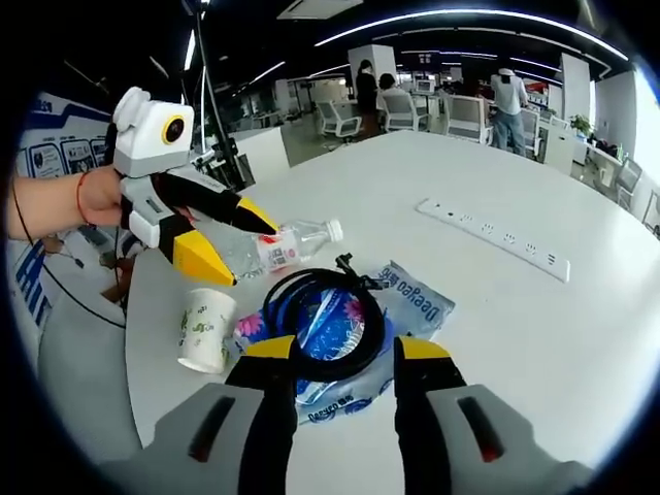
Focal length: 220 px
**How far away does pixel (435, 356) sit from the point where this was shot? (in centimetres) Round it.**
Approximately 8 centimetres

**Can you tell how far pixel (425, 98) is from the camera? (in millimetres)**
Approximately 2829 millimetres

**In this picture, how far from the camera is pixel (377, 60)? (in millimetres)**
Approximately 4029 millimetres

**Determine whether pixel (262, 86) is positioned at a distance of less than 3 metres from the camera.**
No

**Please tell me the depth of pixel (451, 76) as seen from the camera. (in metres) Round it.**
Approximately 2.31 metres

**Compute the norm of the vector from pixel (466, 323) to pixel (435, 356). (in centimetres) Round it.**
Approximately 15 centimetres

